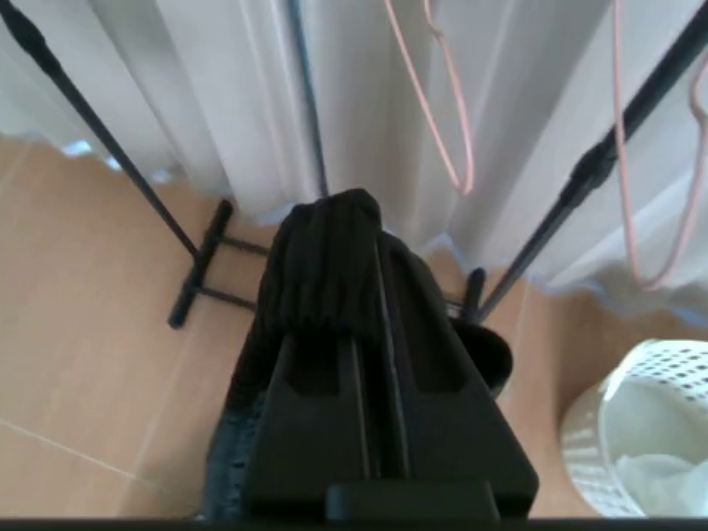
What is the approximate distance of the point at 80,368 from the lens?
1.285m

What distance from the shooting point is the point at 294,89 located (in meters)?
0.835

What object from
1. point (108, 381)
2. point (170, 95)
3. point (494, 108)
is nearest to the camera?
point (494, 108)

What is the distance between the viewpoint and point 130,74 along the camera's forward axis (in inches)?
39.83

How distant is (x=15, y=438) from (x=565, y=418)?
1.406m

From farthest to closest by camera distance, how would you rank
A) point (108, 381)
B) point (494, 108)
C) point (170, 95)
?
point (108, 381)
point (170, 95)
point (494, 108)

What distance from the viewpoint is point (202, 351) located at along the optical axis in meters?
1.302

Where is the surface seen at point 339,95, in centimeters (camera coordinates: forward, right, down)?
(84.1, -2.5, -29.8)

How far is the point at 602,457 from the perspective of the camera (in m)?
0.911

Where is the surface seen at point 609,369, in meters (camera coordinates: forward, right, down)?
(1.262, 0.649, 0.265)

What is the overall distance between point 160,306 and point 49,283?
36.5 cm

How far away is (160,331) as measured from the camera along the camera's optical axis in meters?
1.326

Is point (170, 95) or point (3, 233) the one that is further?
point (3, 233)

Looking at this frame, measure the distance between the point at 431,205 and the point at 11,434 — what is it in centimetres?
124.5

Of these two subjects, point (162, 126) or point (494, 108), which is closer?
point (494, 108)

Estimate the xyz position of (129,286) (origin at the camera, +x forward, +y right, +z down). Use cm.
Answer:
(138.3, -66.8, 6.4)

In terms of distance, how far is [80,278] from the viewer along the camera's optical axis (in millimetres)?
1395

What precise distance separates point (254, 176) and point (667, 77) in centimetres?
99.4

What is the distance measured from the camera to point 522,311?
1326 millimetres

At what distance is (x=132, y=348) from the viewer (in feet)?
4.287

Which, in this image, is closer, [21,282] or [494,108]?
[494,108]

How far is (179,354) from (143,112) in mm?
644

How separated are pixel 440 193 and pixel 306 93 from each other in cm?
41.2
